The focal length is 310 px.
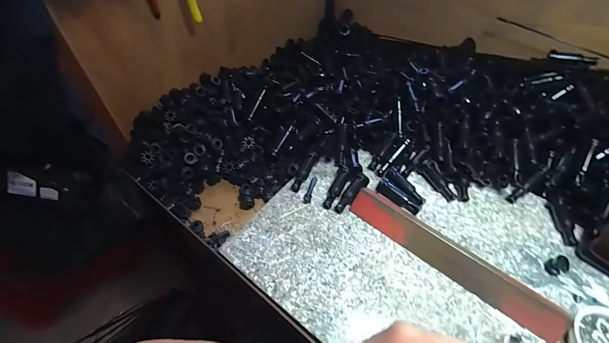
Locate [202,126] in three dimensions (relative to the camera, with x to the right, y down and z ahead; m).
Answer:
(-0.163, -0.072, 0.488)

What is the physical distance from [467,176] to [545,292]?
0.169 metres

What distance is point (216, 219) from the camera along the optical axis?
444 millimetres

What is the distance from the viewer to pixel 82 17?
36.2cm

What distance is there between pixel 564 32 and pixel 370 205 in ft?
1.519

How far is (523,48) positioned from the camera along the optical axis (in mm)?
560

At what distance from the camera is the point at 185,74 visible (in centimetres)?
52.4

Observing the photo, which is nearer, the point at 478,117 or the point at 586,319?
the point at 586,319

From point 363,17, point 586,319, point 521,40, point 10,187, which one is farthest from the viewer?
point 363,17

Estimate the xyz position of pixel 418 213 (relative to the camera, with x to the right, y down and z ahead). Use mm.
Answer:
(160, 59, 427)

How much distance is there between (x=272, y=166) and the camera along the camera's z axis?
1.613 feet

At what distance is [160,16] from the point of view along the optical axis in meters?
0.438

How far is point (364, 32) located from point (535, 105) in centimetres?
40.7

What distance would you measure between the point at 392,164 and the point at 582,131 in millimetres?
276

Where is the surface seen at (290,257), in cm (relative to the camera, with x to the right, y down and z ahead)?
(-1.7, 10.8, 38.2)

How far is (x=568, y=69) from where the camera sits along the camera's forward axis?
0.519 meters

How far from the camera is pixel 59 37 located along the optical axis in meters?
0.351

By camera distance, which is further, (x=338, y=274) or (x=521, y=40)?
(x=521, y=40)

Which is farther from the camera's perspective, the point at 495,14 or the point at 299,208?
the point at 495,14

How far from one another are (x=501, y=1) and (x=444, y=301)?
0.543 metres

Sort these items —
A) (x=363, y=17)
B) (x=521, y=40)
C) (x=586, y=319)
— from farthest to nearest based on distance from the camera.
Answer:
(x=363, y=17)
(x=521, y=40)
(x=586, y=319)

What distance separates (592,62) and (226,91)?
611 mm

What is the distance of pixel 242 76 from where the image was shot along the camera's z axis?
21.79 inches
